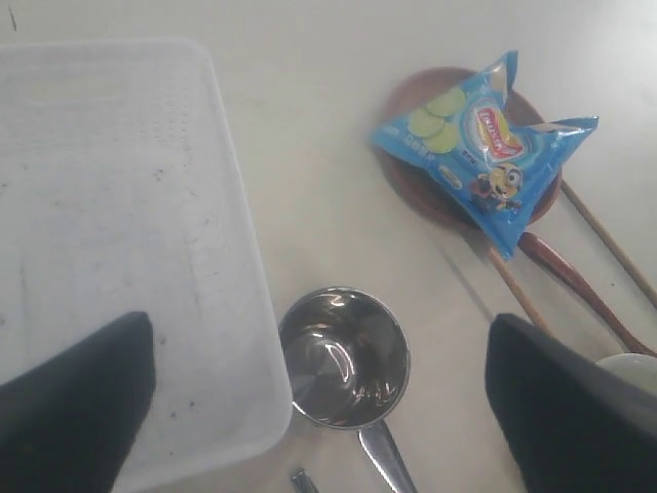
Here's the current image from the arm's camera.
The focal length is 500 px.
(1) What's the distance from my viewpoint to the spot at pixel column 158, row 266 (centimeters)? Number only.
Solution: 30.0
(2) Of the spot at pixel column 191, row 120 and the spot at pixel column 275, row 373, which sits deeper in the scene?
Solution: spot at pixel column 191, row 120
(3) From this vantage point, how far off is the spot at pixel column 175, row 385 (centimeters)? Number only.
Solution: 27.5
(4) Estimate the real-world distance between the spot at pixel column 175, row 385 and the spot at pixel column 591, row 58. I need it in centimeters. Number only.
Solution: 45.7
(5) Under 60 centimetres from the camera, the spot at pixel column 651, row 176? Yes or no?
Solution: Yes.
